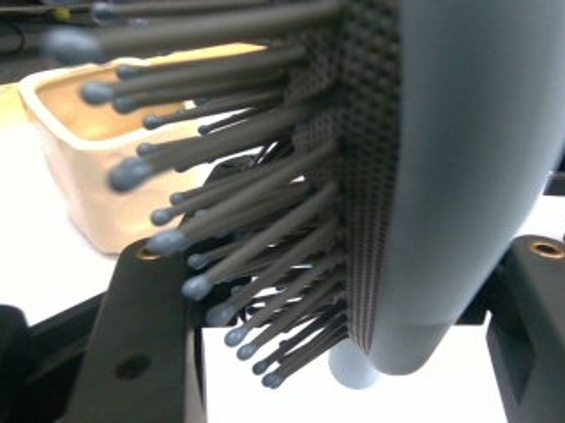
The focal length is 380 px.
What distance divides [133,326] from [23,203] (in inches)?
11.96

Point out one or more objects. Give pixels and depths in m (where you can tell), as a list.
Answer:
- brush [467, 159]
- cup [87, 166]: 0.219 m

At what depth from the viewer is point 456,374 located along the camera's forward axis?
272 millimetres

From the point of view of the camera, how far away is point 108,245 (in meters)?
0.276

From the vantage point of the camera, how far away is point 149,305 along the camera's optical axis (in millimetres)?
66

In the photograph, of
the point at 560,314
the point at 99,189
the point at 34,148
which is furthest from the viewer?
the point at 34,148

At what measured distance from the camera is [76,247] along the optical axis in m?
0.291

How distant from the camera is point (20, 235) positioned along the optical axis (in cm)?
29.0

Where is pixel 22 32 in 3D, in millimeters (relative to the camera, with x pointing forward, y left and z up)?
(1691, 1093, 755)

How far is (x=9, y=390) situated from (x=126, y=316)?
1.9 cm

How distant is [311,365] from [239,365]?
4.9 centimetres

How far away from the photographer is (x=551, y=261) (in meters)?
0.070

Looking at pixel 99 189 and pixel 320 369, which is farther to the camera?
pixel 320 369

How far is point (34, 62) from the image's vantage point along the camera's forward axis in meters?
1.574

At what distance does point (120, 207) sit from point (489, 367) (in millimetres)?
288

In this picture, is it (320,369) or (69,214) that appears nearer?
(320,369)

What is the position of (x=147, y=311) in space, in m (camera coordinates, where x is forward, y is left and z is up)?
(0.065, 0.022, -0.017)

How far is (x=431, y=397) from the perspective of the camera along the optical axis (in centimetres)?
25.8
